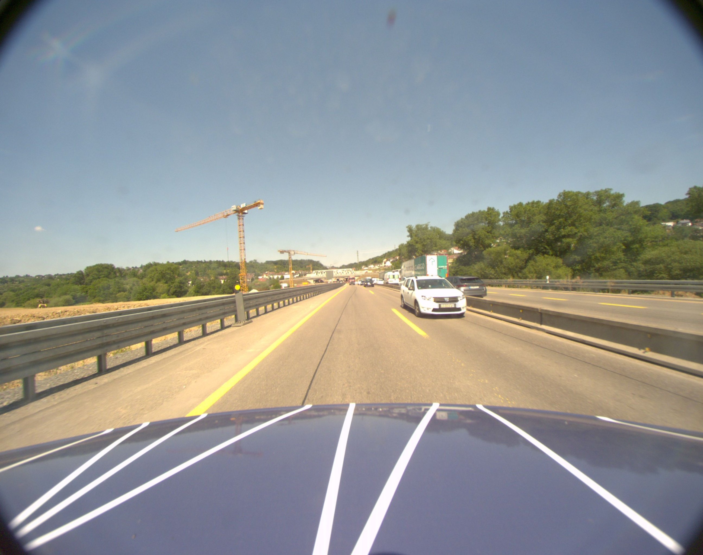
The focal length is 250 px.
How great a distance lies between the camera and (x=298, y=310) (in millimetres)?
13669

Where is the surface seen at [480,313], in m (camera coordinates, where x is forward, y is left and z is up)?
(9.07, -4.70, -1.24)

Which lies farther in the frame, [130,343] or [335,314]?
[335,314]

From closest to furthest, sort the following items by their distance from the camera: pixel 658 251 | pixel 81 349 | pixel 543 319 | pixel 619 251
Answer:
pixel 81 349, pixel 543 319, pixel 658 251, pixel 619 251

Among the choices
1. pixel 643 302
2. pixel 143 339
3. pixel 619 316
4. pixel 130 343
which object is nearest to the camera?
pixel 130 343

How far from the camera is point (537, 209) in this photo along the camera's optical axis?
7450cm

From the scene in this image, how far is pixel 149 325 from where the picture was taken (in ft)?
18.0

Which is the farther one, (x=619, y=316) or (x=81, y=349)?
(x=619, y=316)

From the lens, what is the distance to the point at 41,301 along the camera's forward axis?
27.4m

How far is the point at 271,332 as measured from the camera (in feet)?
26.1

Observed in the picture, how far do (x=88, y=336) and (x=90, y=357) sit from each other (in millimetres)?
386

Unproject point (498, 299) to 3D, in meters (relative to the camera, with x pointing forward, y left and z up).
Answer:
(15.09, -8.91, -1.15)

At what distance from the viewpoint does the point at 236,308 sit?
29.6 ft

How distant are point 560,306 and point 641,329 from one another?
500 cm

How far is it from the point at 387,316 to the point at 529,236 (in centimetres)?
8713

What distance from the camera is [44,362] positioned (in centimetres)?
364

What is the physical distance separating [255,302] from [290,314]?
1819 millimetres

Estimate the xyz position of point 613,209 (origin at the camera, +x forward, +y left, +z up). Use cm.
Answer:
(6933, -7307, 1978)

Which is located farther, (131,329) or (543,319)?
(543,319)

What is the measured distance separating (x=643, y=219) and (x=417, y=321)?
9455 centimetres

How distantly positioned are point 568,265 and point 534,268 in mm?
7253

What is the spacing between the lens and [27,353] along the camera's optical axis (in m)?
3.50

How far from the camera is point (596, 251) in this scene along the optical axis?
63.5 meters
